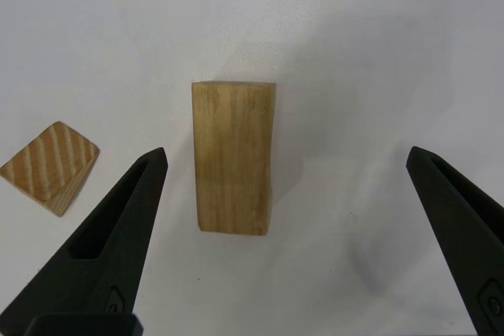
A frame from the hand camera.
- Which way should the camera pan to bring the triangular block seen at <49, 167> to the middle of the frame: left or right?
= left
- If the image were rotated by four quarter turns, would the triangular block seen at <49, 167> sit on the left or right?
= left
